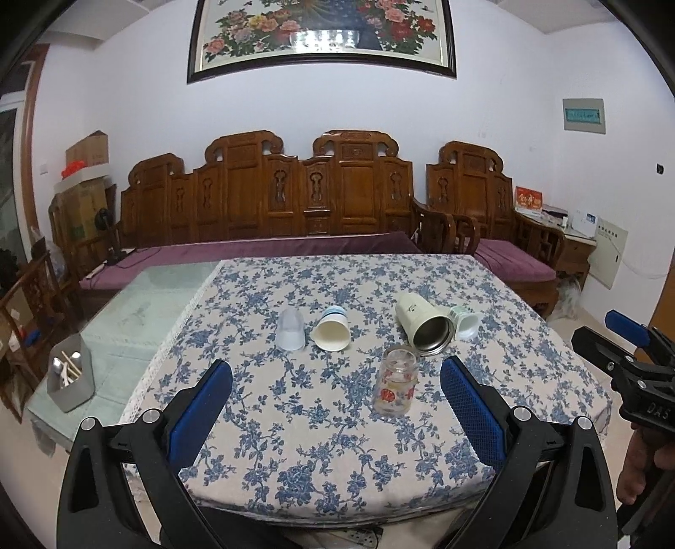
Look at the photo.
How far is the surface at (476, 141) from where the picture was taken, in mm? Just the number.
1407
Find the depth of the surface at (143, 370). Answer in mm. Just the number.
419
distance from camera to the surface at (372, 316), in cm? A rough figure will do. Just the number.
61
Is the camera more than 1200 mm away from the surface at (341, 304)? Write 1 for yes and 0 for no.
0
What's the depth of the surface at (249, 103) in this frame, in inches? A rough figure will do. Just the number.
50
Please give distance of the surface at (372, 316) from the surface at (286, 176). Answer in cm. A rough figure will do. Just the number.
120
